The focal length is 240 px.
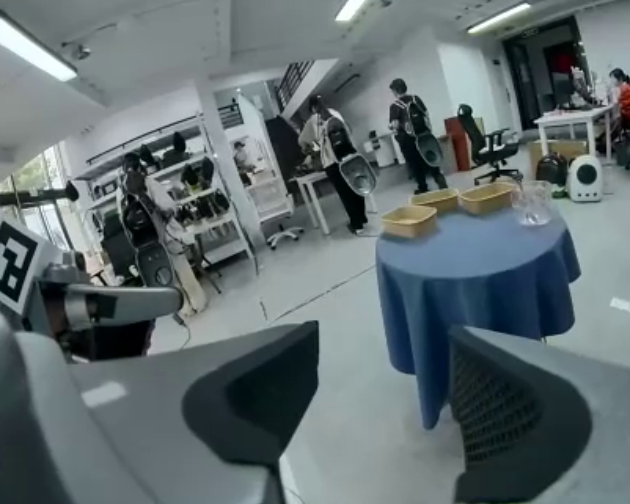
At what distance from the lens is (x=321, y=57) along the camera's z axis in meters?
3.185

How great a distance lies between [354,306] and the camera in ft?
4.984

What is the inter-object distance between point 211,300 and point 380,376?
1947 mm

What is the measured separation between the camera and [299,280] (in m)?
2.164

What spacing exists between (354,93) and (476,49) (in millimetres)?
3134

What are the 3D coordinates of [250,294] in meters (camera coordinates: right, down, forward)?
(-0.591, 0.388, 2.260)

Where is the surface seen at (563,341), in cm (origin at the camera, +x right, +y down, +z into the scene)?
(95.4, 42.2, 62.5)

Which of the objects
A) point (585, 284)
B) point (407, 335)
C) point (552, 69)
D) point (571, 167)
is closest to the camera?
point (407, 335)

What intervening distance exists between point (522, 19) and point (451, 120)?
2660 millimetres

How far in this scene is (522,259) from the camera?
1.069 ft

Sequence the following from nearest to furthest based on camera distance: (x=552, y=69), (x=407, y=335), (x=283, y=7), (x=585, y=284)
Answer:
(x=407, y=335), (x=585, y=284), (x=283, y=7), (x=552, y=69)

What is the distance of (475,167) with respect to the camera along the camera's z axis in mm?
3215

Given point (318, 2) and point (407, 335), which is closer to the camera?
point (407, 335)

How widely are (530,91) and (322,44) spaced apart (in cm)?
457.9

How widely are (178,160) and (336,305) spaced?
2605 mm

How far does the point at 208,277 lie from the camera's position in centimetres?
251.4

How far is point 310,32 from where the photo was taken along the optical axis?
270.9 centimetres

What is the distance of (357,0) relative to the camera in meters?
1.585

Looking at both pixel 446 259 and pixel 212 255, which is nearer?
pixel 446 259

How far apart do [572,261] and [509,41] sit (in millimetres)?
6164

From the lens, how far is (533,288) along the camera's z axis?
0.324 metres

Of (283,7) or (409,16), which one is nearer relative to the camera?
(283,7)

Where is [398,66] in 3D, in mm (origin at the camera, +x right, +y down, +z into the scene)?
(1449, -3620, 3614)
